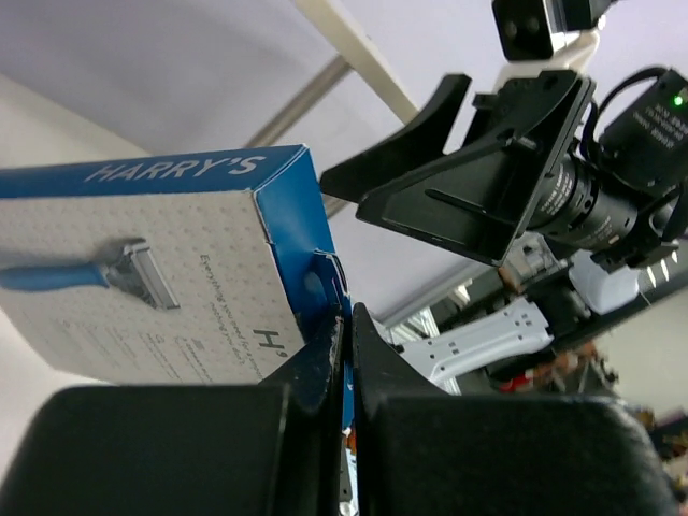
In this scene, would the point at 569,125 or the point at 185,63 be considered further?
the point at 185,63

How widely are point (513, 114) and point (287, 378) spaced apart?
187mm

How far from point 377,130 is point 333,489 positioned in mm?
624

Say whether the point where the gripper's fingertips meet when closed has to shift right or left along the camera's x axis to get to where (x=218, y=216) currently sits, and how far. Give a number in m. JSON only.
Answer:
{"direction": "left", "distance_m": 0.036}

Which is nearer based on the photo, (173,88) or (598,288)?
(598,288)

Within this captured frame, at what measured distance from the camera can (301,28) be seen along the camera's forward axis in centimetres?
52.8

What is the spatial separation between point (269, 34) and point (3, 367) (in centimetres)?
45.0

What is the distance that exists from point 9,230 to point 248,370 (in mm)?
102

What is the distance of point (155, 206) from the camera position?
0.405 ft

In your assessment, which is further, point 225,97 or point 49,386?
point 225,97

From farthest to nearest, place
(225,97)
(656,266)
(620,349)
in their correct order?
1. (620,349)
2. (656,266)
3. (225,97)

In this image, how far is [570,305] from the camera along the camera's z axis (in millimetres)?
534

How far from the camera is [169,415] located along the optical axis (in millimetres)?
32

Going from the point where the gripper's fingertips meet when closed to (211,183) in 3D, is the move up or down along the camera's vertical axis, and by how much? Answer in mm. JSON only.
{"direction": "up", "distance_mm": 40}

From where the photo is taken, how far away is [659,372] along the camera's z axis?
2.738m

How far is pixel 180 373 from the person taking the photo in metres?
0.174

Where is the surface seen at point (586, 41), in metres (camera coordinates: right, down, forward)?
(0.134, -0.124, 0.237)

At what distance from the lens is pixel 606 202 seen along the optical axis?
273 millimetres

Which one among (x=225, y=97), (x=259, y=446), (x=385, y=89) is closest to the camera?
(x=259, y=446)

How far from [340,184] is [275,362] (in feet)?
0.460

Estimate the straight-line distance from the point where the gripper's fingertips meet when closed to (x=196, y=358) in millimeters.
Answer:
63

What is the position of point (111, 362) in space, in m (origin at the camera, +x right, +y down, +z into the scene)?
(-0.107, 0.046, 0.186)

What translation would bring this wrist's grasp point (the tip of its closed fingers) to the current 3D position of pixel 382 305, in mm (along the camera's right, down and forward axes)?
(71, 82, 776)

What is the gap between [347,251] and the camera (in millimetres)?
802

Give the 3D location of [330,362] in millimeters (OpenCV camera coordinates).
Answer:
(-4, 22, 92)

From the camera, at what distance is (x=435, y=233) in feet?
0.705

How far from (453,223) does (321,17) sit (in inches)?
6.16
